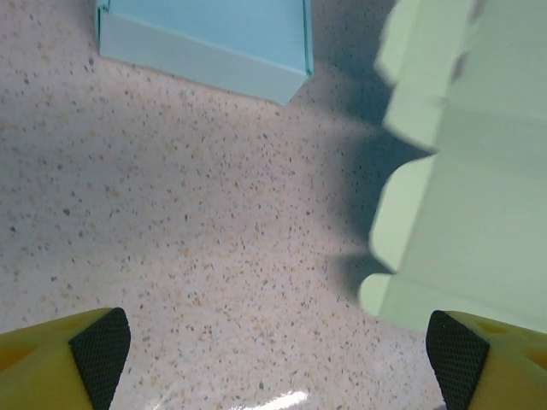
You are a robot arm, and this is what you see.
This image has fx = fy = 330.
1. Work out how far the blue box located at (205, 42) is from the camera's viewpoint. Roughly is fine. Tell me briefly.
It's 9 inches away.
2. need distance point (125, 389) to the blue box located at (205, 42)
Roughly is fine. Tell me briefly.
Approximately 9 inches.
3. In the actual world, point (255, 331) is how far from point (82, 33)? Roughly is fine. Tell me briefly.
~10 inches
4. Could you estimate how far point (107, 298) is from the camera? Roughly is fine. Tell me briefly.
Somewhere near 8 inches.
